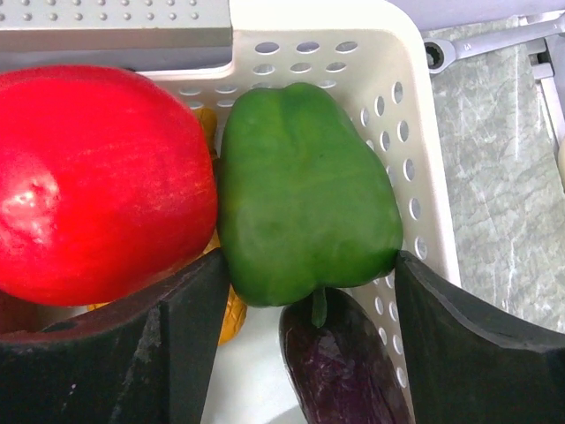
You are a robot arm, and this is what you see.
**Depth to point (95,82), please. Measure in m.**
It's 0.109m away.

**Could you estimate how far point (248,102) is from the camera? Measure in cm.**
Approximately 13.9cm.

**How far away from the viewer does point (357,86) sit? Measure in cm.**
Roughly 15.2cm.

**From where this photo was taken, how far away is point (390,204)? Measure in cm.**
About 13.0cm.

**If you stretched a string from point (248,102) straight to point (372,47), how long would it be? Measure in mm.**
Estimated: 48mm.

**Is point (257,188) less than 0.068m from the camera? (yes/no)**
no

